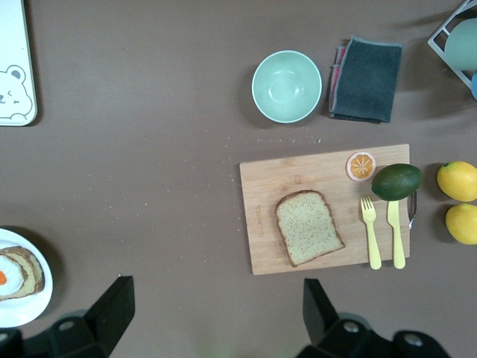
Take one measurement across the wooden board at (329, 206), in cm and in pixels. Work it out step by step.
Real size ≈ 23.8 cm
Edges: (323, 153), (336, 266)
Size in pixels = √((336 - 323)² + (266 - 153)²) = 114 px
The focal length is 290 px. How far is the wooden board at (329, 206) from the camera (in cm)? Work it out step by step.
Distance = focal length × real size / size in pixels = 290 × 23.8 / 114 = 60.5 cm
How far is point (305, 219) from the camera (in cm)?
58.1
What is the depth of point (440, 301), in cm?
62.8
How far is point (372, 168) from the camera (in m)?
0.555
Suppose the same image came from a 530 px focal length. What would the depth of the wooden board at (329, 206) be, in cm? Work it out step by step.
Distance = focal length × real size / size in pixels = 530 × 23.8 / 114 = 110.6 cm
